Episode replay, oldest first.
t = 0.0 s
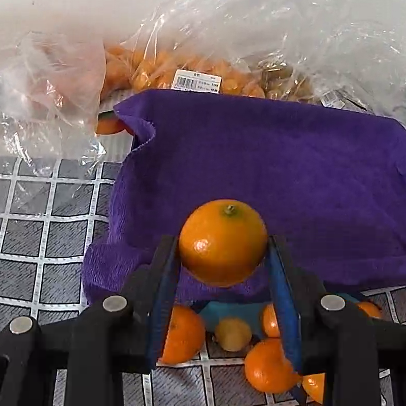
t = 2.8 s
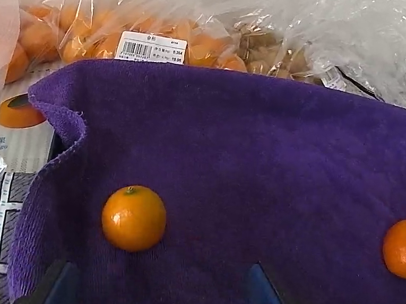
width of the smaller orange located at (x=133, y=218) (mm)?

33mm

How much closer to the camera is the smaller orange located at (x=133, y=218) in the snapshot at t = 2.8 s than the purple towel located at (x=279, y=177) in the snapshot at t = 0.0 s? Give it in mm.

160mm

